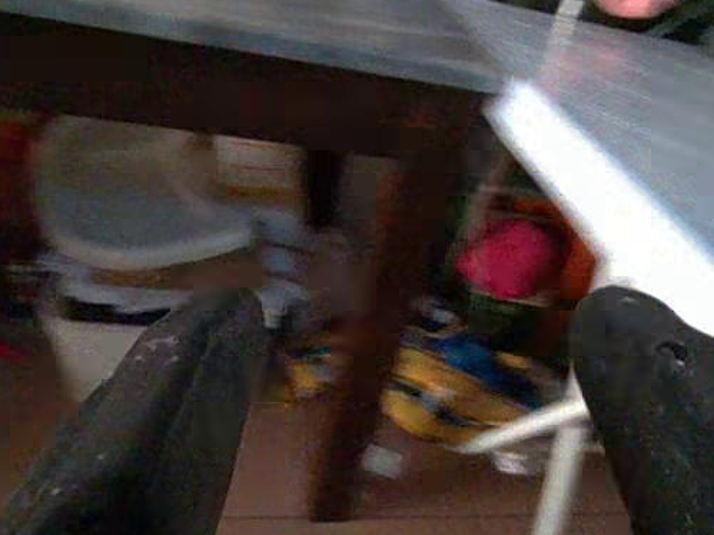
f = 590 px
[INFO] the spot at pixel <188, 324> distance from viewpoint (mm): 81
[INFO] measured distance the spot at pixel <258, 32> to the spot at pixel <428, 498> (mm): 802
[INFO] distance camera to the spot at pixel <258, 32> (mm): 406
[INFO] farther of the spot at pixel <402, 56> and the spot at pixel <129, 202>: spot at pixel <129, 202>
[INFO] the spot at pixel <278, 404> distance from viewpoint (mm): 1041
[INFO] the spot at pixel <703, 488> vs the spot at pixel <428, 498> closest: spot at pixel <703, 488>
